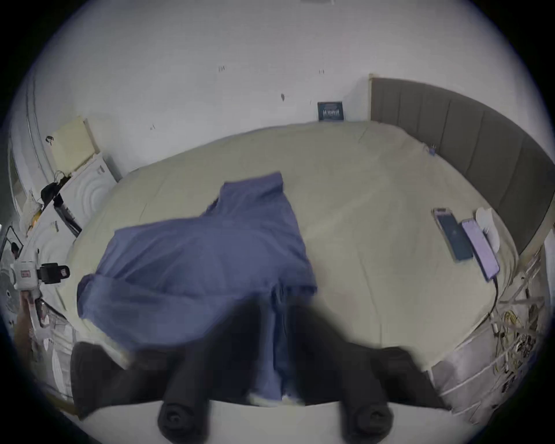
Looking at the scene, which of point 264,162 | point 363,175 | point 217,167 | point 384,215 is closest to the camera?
point 384,215

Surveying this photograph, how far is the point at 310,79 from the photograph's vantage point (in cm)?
76.3

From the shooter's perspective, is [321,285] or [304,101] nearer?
[321,285]

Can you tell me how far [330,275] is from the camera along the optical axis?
0.243 metres

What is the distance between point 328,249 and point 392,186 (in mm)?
258

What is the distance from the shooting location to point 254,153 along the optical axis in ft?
2.021

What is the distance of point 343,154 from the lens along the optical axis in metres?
0.492

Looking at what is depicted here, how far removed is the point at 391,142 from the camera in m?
0.503

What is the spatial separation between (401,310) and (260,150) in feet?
2.193

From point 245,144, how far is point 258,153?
0.179 meters

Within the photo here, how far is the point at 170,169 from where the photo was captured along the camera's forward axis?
0.716m

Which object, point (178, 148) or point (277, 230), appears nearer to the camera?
point (277, 230)

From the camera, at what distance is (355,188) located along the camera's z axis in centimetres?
36.8

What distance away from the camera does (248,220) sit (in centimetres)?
30.6

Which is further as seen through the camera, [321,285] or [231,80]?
[231,80]

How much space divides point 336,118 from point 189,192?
103.7cm

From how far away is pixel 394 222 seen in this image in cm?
28.2

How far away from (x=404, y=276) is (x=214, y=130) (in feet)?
4.042

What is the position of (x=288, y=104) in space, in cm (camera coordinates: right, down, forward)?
(7.1, -76.0, 88.4)

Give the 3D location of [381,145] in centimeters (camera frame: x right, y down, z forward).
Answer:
(39.9, -29.4, 50.1)

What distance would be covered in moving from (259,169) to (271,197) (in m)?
0.187

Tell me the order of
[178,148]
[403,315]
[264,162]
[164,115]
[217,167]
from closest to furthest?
1. [403,315]
2. [264,162]
3. [217,167]
4. [164,115]
5. [178,148]

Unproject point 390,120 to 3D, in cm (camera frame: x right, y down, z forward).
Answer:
(61.7, -55.8, 64.5)
